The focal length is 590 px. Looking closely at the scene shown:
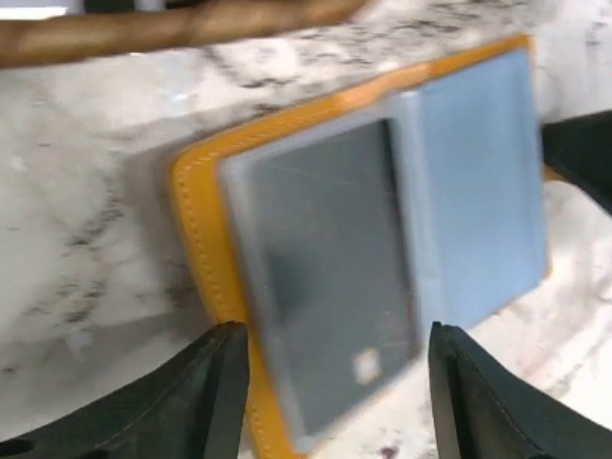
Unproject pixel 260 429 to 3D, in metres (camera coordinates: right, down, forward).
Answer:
(-0.013, 0.059, 0.174)

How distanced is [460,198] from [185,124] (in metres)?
0.097

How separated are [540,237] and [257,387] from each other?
13.3cm

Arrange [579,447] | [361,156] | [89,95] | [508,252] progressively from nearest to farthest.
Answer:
[579,447] → [89,95] → [361,156] → [508,252]

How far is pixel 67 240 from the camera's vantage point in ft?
0.473

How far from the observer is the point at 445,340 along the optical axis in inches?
5.11

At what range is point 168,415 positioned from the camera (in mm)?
92

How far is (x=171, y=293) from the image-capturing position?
16.2 cm

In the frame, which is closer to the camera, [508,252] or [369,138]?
[369,138]

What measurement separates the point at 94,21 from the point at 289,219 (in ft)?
0.344

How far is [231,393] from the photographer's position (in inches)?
5.21

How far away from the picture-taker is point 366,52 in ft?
0.603

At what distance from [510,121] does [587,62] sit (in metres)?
0.075

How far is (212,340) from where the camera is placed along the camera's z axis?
129 millimetres

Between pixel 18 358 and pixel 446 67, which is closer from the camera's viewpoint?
pixel 18 358

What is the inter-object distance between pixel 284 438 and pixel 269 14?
0.139m

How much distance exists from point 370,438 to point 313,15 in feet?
0.590

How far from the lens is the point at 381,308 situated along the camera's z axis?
0.192 m

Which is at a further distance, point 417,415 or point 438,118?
point 417,415

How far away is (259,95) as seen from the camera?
0.166m

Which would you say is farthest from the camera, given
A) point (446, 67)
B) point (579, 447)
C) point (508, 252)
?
point (508, 252)

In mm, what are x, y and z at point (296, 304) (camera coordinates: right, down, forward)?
(-2, 22, 172)

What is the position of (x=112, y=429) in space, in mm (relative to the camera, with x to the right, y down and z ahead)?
(-26, 28, 82)
